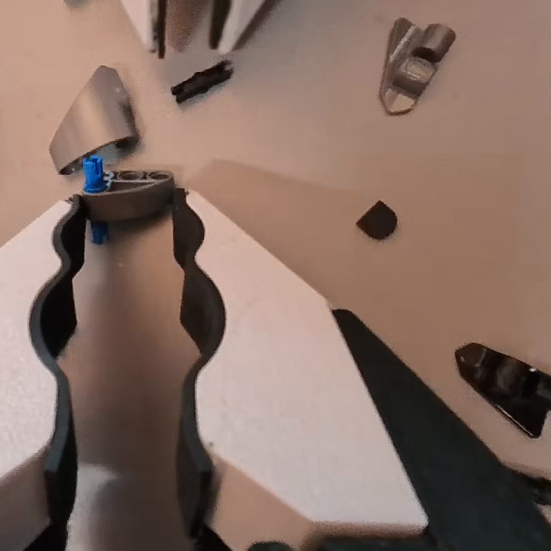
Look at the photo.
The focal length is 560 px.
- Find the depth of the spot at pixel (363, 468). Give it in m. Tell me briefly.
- 0.075 m or so.
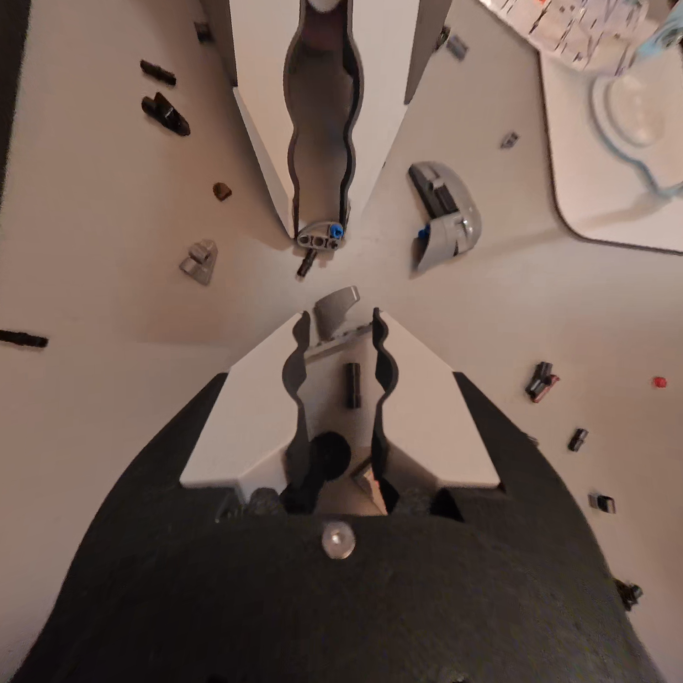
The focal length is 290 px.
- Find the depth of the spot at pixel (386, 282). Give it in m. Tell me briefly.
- 0.173 m or so.
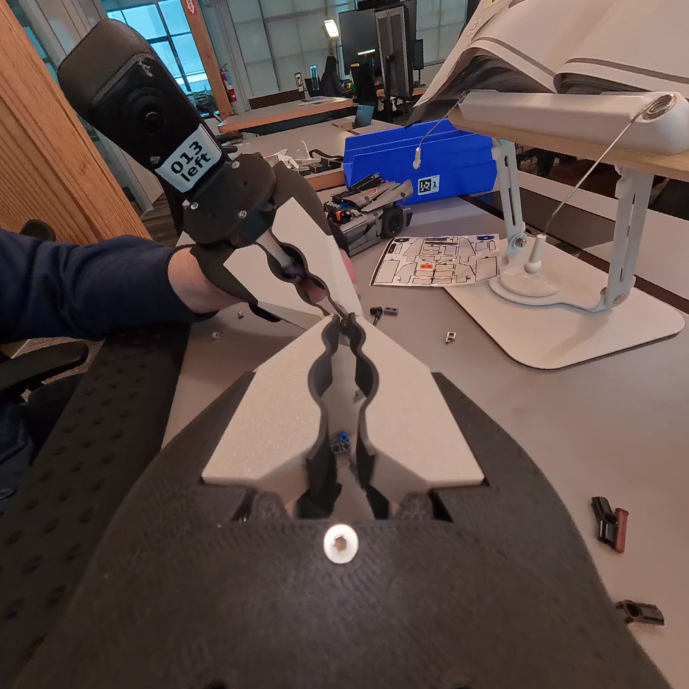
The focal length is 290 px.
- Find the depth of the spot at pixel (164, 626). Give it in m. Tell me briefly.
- 0.041 m or so.
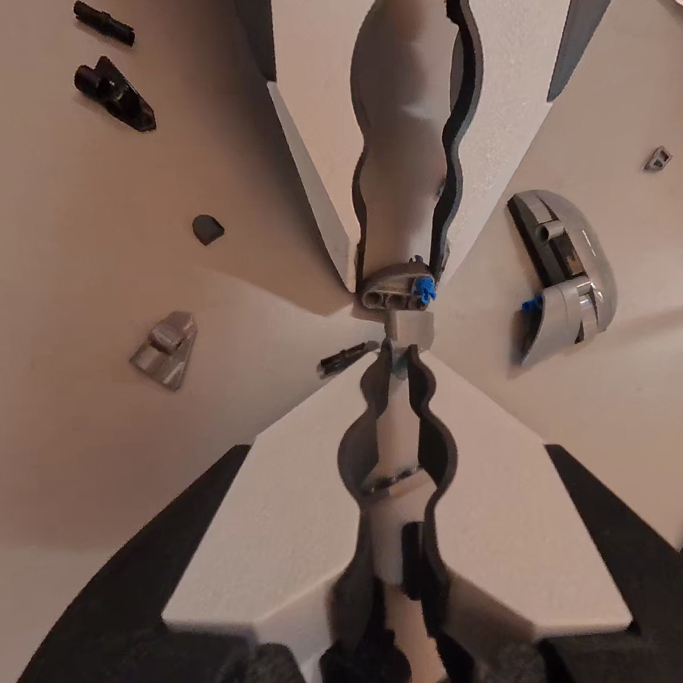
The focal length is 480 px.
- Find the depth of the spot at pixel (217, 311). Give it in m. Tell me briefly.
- 0.160 m or so.
